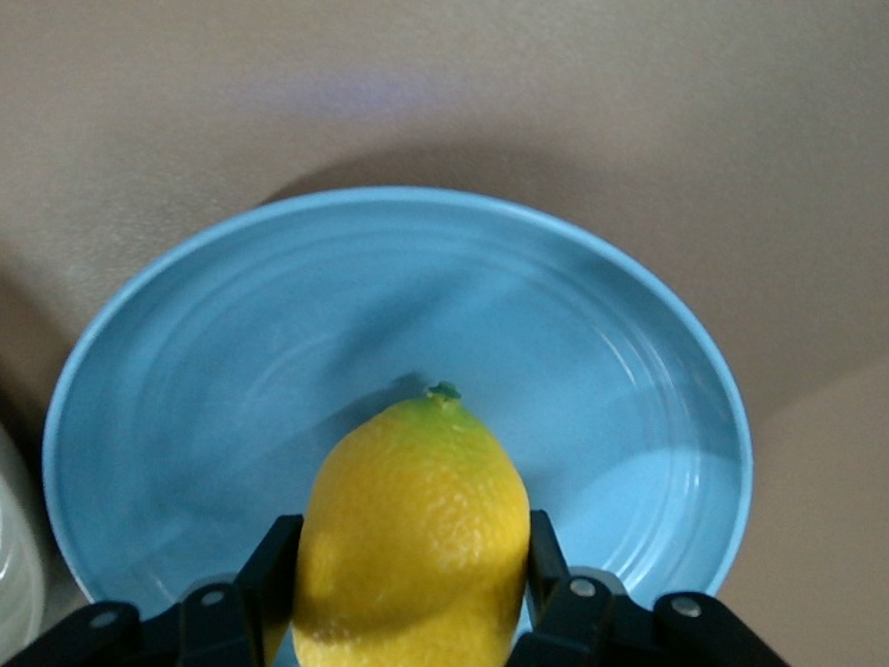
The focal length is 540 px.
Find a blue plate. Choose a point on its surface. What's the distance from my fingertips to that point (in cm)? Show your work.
Where the fingertips would meet: at (412, 531), depth ≈ 16.4 cm
Blue plate: at (313, 311), depth ≈ 15.2 cm
Forward = object depth - fingertip depth = 15.2 - 16.4 = -1.2 cm
Right of the fingertips ≈ -2.7 cm
Down from the fingertips ≈ -6.6 cm
Distance = √(forward² + right² + down²) = √((-1.2)² + (-2.7)² + (-6.6)²) = 7.2 cm
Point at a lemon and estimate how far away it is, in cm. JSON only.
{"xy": [411, 556], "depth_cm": 11.7}
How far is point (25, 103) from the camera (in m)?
0.137
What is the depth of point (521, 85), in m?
0.136
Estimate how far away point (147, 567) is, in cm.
17.1
